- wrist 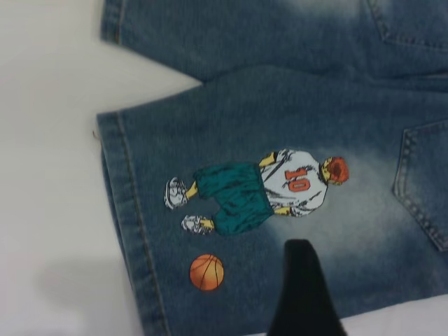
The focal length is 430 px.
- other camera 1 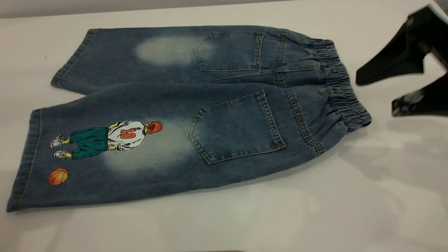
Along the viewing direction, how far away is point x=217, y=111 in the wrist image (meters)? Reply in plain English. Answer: From where the picture was taken, point x=217, y=111 in the wrist image is about 0.325 metres away.
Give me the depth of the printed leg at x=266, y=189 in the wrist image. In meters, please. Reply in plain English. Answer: Measured from the camera, the printed leg at x=266, y=189 in the wrist image is 0.320 metres away.
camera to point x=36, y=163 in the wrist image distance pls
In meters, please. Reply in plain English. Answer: The depth of point x=36, y=163 in the wrist image is 0.297 metres.
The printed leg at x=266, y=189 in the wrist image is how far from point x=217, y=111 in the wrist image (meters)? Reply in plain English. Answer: The estimated distance from the printed leg at x=266, y=189 in the wrist image to point x=217, y=111 in the wrist image is 0.070 metres.
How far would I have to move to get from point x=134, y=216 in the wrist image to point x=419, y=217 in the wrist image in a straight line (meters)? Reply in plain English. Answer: Point x=134, y=216 in the wrist image and point x=419, y=217 in the wrist image are 0.217 metres apart.
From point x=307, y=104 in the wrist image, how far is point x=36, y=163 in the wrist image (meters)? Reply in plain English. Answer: The distance from point x=307, y=104 in the wrist image to point x=36, y=163 in the wrist image is 0.204 metres.
